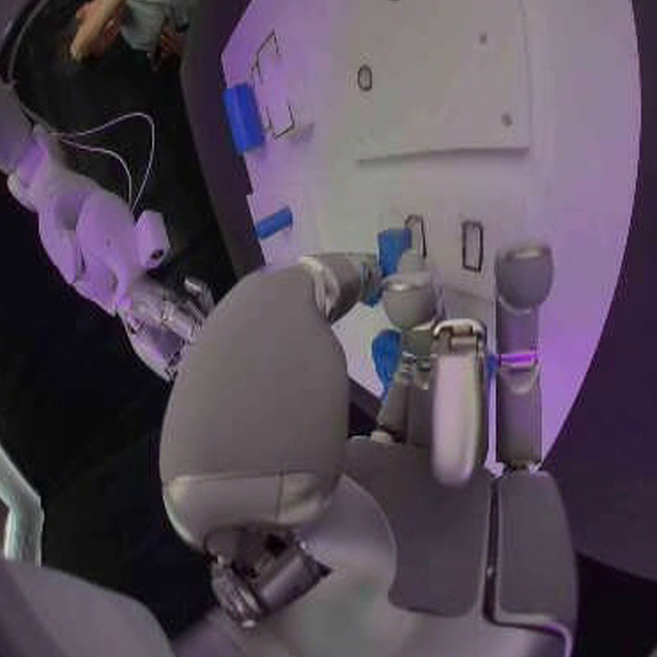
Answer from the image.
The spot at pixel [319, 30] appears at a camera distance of 114 mm.
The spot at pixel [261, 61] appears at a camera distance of 157 mm.
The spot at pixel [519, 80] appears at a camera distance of 55 mm.
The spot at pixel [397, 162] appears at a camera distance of 129 mm.
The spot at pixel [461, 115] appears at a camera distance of 82 mm.
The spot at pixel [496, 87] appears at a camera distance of 64 mm.
